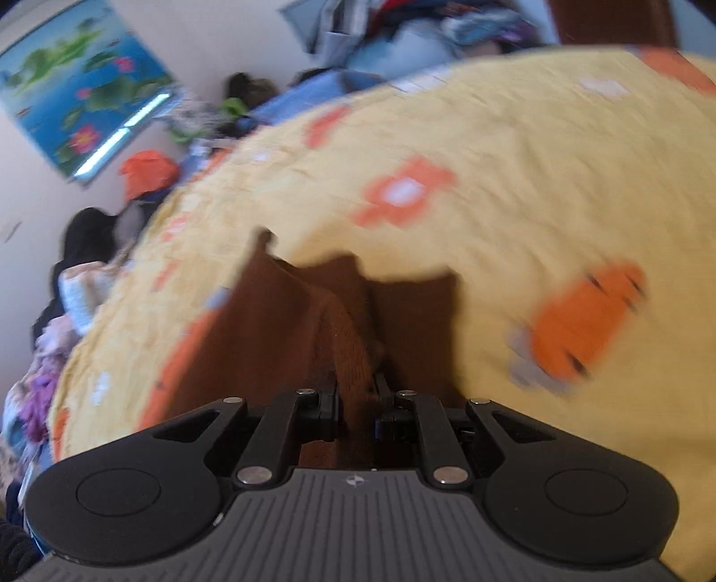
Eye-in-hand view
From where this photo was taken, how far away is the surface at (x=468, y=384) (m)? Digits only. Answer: 0.168
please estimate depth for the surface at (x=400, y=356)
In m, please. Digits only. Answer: 0.192
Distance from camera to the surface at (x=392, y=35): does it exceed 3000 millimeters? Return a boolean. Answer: false
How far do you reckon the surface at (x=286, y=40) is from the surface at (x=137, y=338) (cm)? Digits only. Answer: 279.5
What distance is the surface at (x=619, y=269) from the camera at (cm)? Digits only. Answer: 14.9
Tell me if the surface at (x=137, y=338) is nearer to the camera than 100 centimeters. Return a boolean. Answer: true
